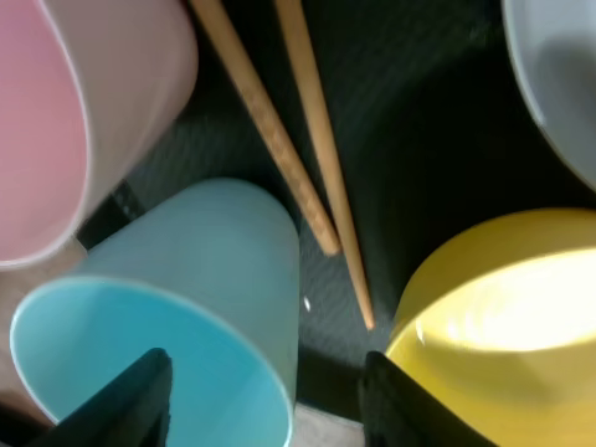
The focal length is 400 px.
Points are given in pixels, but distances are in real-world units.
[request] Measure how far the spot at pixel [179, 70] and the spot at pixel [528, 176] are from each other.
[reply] 12.0 cm
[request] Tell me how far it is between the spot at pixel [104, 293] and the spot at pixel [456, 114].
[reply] 12.8 cm
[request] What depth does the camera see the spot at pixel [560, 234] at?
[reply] 11.9 cm
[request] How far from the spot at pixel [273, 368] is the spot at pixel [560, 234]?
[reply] 9.0 cm
